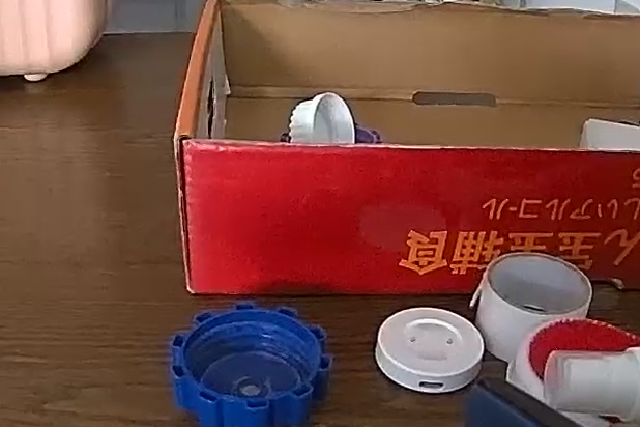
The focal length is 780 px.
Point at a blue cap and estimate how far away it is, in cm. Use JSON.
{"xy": [251, 372], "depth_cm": 27.0}
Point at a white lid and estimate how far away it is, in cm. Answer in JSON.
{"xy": [423, 348], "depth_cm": 27.7}
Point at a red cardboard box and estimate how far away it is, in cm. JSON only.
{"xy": [481, 101], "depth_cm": 50.6}
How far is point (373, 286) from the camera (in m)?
0.316
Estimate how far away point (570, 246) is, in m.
0.302
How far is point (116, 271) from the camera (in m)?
0.344
